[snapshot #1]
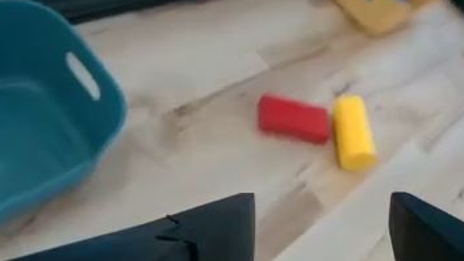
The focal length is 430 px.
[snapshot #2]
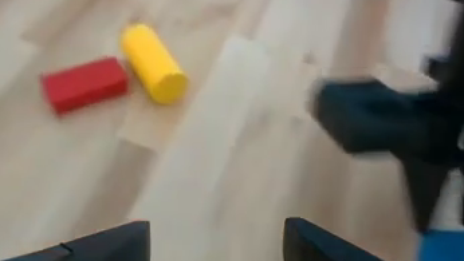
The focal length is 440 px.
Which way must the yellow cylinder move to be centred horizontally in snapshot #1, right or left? Left.
